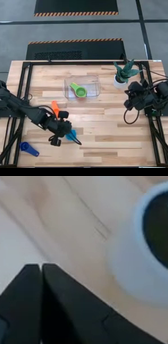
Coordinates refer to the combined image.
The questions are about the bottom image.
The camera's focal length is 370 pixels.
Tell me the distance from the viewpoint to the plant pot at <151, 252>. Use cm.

31.4 cm or so.

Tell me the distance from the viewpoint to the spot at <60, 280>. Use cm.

9.3 cm or so.

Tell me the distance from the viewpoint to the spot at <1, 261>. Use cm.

35.3 cm or so.

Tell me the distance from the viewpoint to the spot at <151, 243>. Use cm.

31.8 cm or so.

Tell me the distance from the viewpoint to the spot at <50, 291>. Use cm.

8.9 cm or so.

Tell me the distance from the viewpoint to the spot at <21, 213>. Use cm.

37.4 cm or so.

